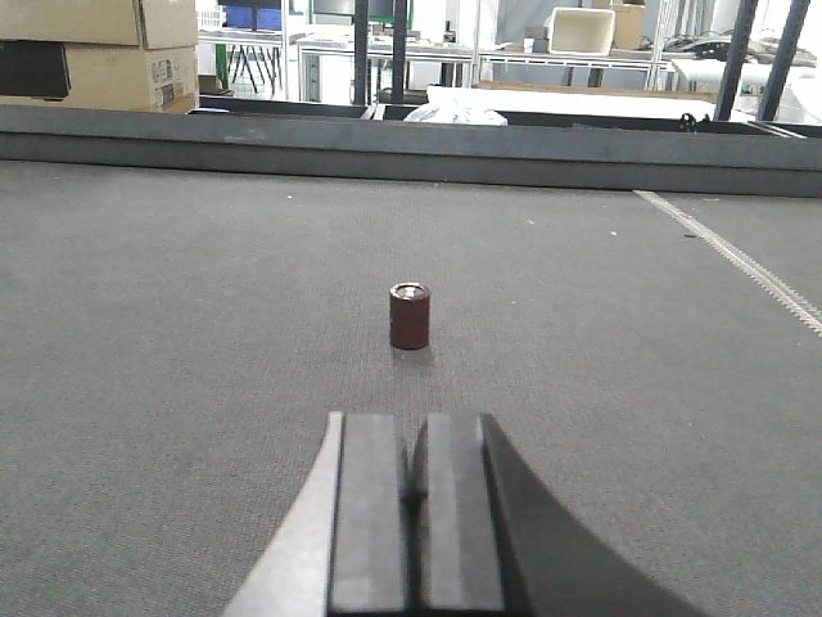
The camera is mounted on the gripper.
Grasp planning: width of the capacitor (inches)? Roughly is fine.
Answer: 1 inch.
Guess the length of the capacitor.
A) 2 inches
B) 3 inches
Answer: A
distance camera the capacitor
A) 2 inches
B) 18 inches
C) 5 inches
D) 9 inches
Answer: B
